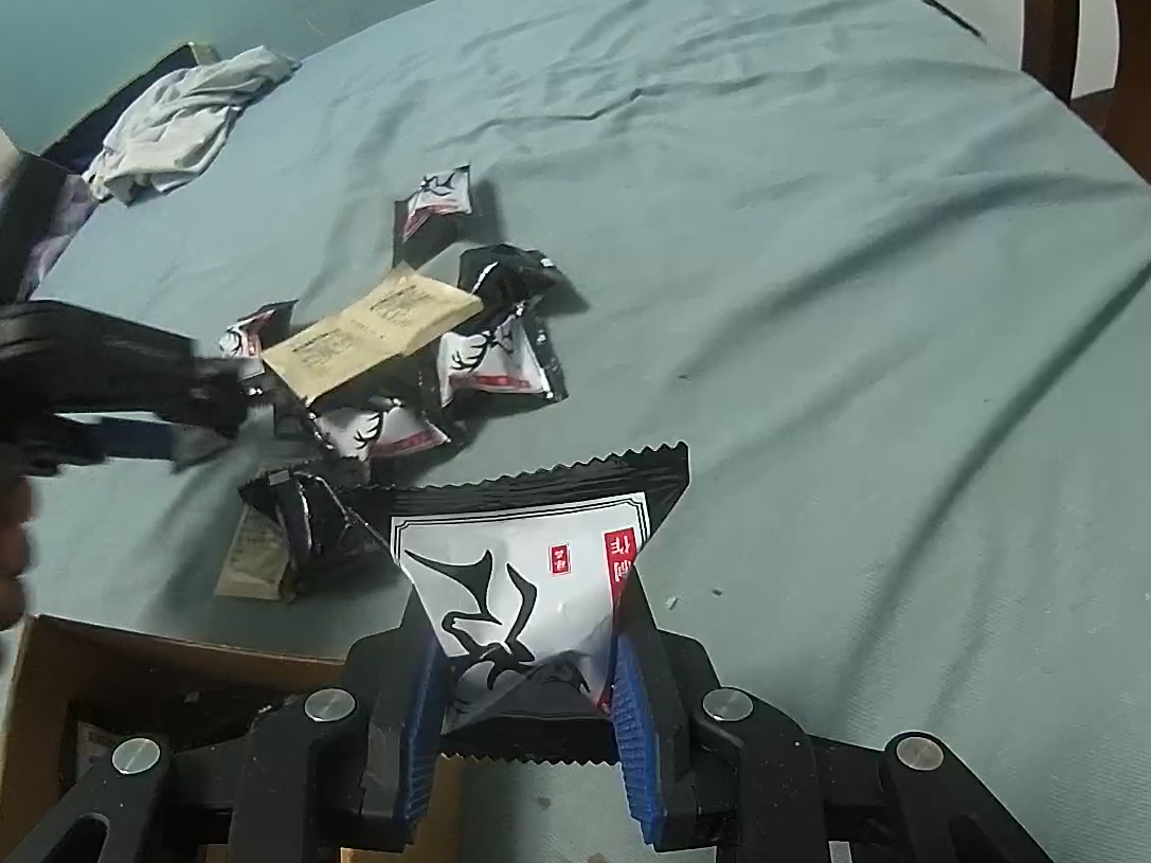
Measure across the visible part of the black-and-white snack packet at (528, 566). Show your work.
Real span ~ 3.5 cm
Edges: (516, 476), (545, 680)
Apparent span = sqrt((545 - 516)**2 + (680 - 476)**2) = 206 px
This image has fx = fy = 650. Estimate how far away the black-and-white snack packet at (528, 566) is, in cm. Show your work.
Distance from the camera = focal length * real span / apparent span = 650 * 3.5 / 206 = 11.0 cm
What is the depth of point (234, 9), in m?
1.37
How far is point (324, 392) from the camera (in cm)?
27.7
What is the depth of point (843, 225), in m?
0.28
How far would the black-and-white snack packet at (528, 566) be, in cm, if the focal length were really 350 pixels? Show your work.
Distance from the camera = focal length * real span / apparent span = 350 * 3.5 / 206 = 5.9 cm
